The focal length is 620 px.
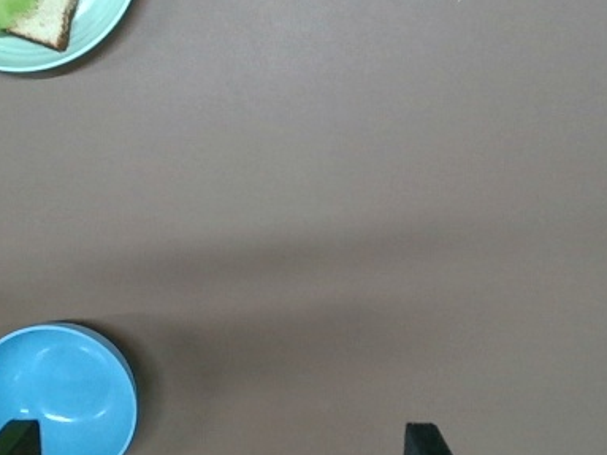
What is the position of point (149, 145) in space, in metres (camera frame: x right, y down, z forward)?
(-0.128, -0.069, 0.502)

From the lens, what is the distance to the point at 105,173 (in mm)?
504

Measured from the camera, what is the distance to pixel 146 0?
482 millimetres

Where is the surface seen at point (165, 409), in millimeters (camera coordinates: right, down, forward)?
(-123, 162, 544)

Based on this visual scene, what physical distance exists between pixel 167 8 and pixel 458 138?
26.1 cm

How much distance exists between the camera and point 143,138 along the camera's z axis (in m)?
0.501

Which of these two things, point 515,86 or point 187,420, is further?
point 187,420

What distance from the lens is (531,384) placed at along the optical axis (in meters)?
0.555

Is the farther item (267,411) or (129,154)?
(267,411)

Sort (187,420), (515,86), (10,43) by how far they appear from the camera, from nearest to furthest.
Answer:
(10,43)
(515,86)
(187,420)

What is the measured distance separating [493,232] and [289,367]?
20.9 cm

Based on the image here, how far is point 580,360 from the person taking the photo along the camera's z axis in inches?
21.77

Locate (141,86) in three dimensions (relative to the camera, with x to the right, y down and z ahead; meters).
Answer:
(-0.133, -0.116, 0.493)

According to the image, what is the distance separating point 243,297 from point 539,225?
0.258 metres

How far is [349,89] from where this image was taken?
50.2 cm

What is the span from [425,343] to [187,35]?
12.94 inches

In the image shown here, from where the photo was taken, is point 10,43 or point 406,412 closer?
point 10,43

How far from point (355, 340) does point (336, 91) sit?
8.39 inches

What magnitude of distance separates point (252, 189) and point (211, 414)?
20.4 cm

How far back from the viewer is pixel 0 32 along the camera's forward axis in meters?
0.467

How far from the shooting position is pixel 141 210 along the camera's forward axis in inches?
20.13

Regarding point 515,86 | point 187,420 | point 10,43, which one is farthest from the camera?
point 187,420

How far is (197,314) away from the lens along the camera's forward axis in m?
0.530
